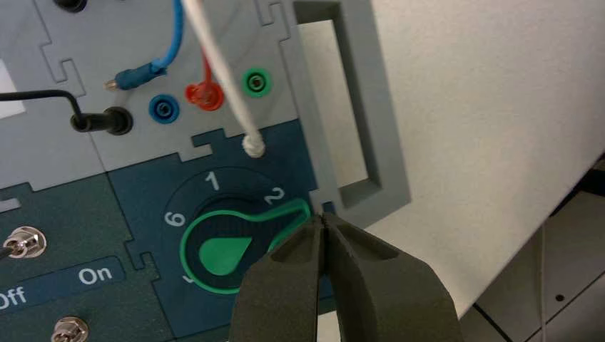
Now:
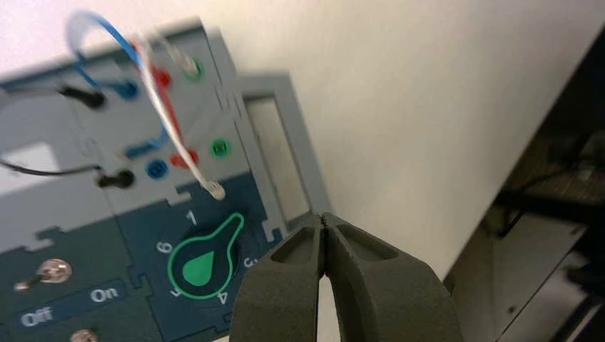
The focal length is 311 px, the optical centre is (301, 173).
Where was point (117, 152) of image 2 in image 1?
[106, 80]
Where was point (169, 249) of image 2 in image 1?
[181, 222]
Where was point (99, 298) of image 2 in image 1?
[89, 279]
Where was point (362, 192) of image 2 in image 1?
[421, 157]
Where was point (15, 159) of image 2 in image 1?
out of view
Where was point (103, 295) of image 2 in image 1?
[94, 276]
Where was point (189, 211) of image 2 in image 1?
[209, 173]
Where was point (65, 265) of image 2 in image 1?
[38, 235]
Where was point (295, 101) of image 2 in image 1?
[370, 17]
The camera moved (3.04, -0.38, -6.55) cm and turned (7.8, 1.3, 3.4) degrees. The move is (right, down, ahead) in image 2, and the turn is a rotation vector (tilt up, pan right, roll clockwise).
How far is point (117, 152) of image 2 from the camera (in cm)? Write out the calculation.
Match in image 1: (106, 80)
Lens distortion: small
Corrected for the turn = (106, 80) rotated by (-7.8, -1.3, -3.4) degrees = (98, 135)
Disparity in x = 98 - 117 = -19 px
Pixels from centre = 98 - 301 = -203 px
Depth = (focal length * move right - pixels from centre * move ahead) / disparity = (311 * 3.04 - (-203) * (-6.55)) / (-19) = (945.44 - 1329.65) / (-19) = -384.21 / (-19) = 20.2 cm
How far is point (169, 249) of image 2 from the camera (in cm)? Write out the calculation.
Match in image 1: (181, 222)
Lens distortion: small
Corrected for the turn = (181, 222) rotated by (-7.8, -1.3, -3.4) degrees = (173, 275)
Disparity in y = 275 - 249 = 26 px
Pixels from centre = 275 - 173 = 102 px
Depth = (focal length * move down - pixels from centre * move ahead) / disparity = (311 * (-0.38) - 102 * (-6.55)) / 26 = (-118.18 - (-668.1)) / 26 = 549.92 / 26 = 21.2 cm
